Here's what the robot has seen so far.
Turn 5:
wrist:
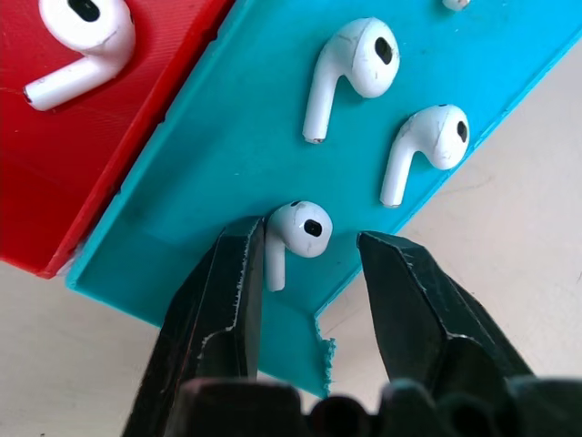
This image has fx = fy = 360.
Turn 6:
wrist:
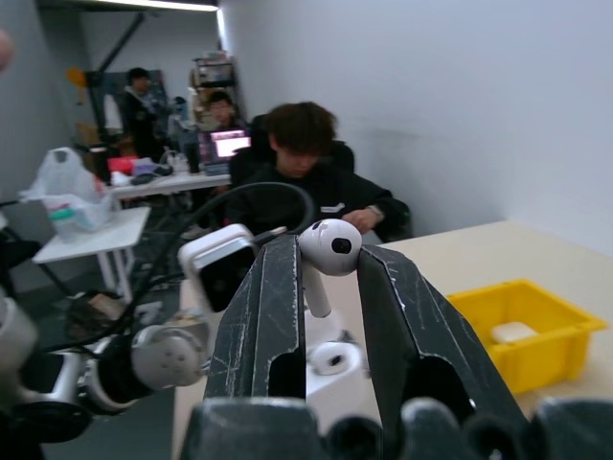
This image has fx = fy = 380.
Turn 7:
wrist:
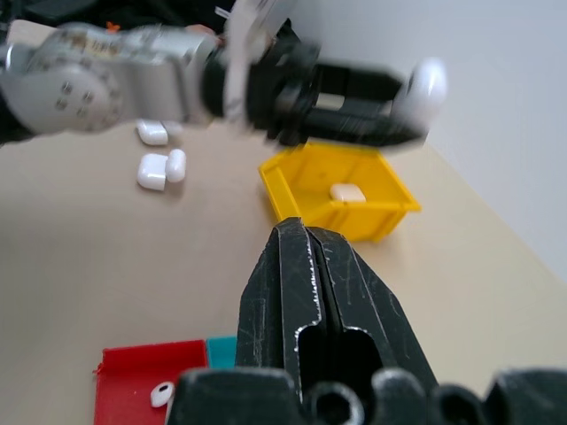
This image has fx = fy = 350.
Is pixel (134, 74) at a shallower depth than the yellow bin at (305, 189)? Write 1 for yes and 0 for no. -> 1
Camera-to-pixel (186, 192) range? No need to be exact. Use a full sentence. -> From the viewpoint of this photo, pixel (186, 192) is 417 mm away.
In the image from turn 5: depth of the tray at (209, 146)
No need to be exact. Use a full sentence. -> The distance between the camera and the tray at (209, 146) comes out to 93 mm.
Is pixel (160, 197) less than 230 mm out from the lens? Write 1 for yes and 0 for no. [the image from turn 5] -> 1
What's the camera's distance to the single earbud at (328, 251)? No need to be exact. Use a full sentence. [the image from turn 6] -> The range from the camera to the single earbud at (328, 251) is 97 mm.
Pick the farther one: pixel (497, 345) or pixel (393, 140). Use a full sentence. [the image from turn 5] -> Between pixel (497, 345) and pixel (393, 140), the one lying at greater depth is pixel (393, 140).
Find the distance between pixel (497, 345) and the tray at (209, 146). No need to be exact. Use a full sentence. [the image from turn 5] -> Between pixel (497, 345) and the tray at (209, 146), the distance is 76 mm.
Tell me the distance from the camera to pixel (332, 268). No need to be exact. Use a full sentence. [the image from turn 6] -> The range from the camera to pixel (332, 268) is 98 mm.
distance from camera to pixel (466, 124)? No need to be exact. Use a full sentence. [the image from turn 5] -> The camera is separated from pixel (466, 124) by 99 mm.
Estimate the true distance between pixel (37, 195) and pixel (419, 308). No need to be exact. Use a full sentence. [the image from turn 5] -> The vector from pixel (37, 195) to pixel (419, 308) has a length of 90 mm.
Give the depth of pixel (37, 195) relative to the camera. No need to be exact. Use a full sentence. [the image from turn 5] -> The z-distance from the camera to pixel (37, 195) is 86 mm.
